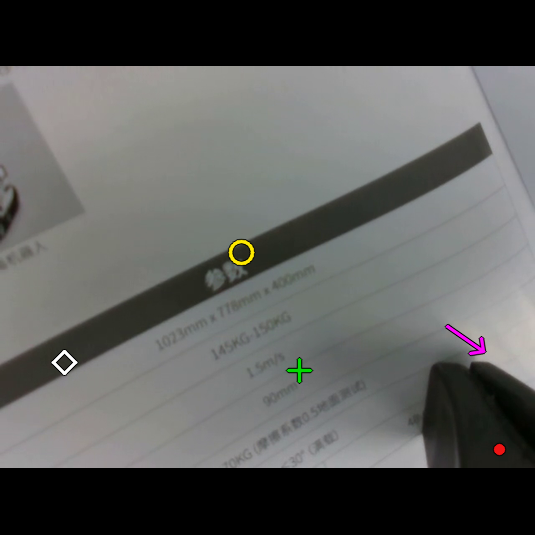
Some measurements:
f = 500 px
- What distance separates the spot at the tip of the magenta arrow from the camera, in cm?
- 11.2 centimeters.
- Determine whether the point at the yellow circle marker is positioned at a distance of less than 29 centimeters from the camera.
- Yes.
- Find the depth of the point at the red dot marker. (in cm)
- 7.7 centimeters.
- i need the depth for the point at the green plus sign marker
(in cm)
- 12.4 centimeters.
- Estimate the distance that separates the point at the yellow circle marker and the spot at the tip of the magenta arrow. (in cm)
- 5.8 centimeters.
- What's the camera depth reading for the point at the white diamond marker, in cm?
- 10.1 centimeters.
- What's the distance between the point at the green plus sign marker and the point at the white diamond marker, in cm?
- 5.4 centimeters.
